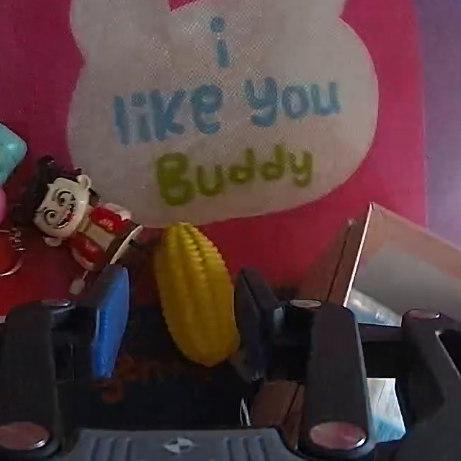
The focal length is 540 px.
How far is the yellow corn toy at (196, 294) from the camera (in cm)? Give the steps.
Real size ≈ 6.3 cm
Opposite edges: (180, 224), (213, 366)
Size in pixels = sqrt((213 - 180)^2 + (366 - 224)^2) = 146 px
Depth = focal length * real size / size in pixels = 540 * 6.3 / 146 = 23.3 cm
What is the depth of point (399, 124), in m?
0.246
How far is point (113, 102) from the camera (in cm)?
25.3
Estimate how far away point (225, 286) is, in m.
0.216
